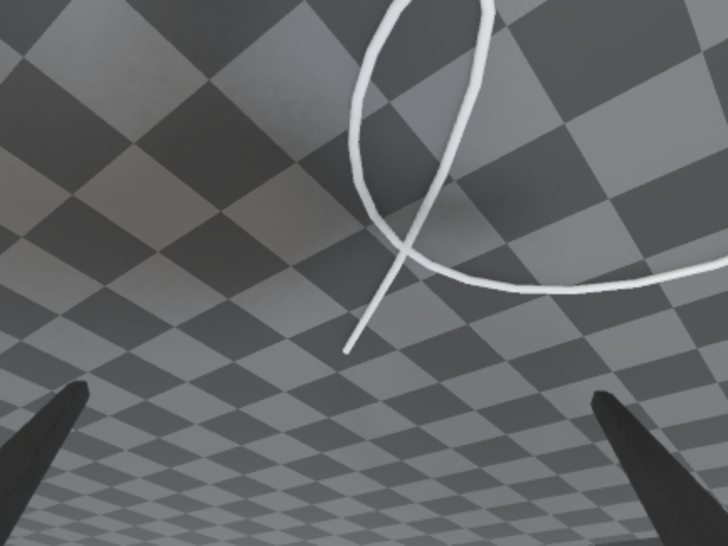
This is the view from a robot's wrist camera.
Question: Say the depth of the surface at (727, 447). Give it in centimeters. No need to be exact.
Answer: The depth of the surface at (727, 447) is 41 cm.

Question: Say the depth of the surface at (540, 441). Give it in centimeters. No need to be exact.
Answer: The depth of the surface at (540, 441) is 41 cm.

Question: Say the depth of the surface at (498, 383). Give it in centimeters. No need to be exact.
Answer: The depth of the surface at (498, 383) is 35 cm.

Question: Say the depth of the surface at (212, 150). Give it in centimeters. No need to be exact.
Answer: The depth of the surface at (212, 150) is 21 cm.

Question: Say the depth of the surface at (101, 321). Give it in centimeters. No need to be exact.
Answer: The depth of the surface at (101, 321) is 31 cm.

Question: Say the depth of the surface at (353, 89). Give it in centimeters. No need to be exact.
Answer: The depth of the surface at (353, 89) is 19 cm.

